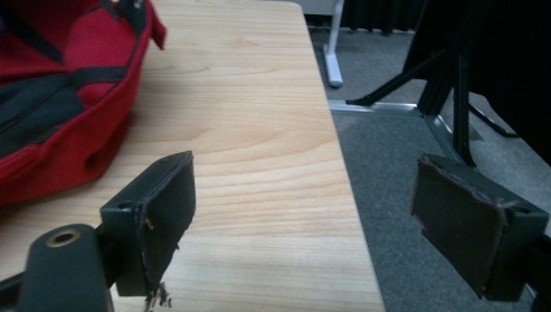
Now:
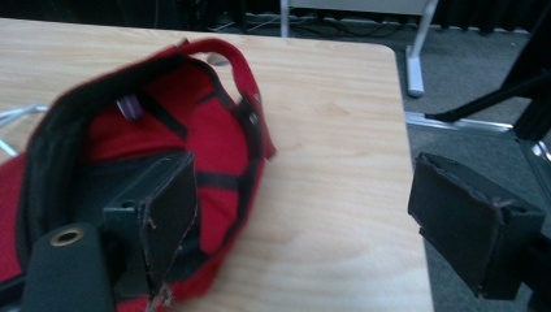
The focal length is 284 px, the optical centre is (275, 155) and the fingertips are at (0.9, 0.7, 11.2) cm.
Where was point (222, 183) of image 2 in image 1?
[108, 76]
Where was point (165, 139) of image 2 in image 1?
[37, 64]
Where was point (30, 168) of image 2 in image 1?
out of view
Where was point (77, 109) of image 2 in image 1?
out of view
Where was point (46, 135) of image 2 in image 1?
out of view
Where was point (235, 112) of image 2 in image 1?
[120, 8]
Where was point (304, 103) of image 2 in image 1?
[212, 40]
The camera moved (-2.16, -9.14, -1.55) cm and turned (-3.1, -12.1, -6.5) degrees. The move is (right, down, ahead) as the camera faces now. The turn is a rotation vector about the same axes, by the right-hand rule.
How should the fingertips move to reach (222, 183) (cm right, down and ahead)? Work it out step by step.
In image 1: (108, 76)
Lens distortion: small
Without the rotation = (108, 76) rotated by (3.1, 12.1, 6.5) degrees = (188, 53)
Parallax in y = 53 − 183 = -130 px
Pixels from centre = 53 − 155 = -102 px
Depth = (focal length × move down − pixels from centre × move ahead) / parallax = (284 × (-9.14) − (-102) × (-1.55)) / (-130) = (-2595.76 − 158.1) / (-130) = -2753.86 / (-130) = 21.2 cm
Right of the camera = (x − centre x) × depth / focal length = (222 − 275) × 21.2 / 284 = -4.0 cm
Down from the camera = (y − centre y) × depth / focal length = (183 − 155) × 21.2 / 284 = 2.1 cm
Offset = (right, down, depth) − fingertips = (-4.0, 2.1, 21.2) − (0.9, 0.7, 11.2) = (-4.9, 1.4, 10.0) cm
Between the fingers? no
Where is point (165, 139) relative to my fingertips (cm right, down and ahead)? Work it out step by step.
In image 1: (37, 64)
Lens distortion: small
Without the rotation = (37, 64) rotated by (3.1, 12.1, 6.5) degrees = (132, 40)
Parallax in y = 40 − 139 = -99 px
Pixels from centre = 40 − 155 = -115 px
Depth = (focal length × move down − pixels from centre × move ahead) / parallax = (284 × (-9.14) − (-115) × (-1.55)) / (-99) = (-2595.76 − 178.25) / (-99) = -2774.01 / (-99) = 28.0 cm
Right of the camera = (x − centre x) × depth / focal length = (165 − 275) × 28.0 / 284 = -10.8 cm
Down from the camera = (y − centre y) × depth / focal length = (139 − 155) × 28.0 / 284 = -1.6 cm
Offset = (right, down, depth) − fingertips = (-10.8, -1.6, 28.0) − (0.9, 0.7, 11.2) = (-11.7, -2.3, 16.8) cm
Between the fingers? no
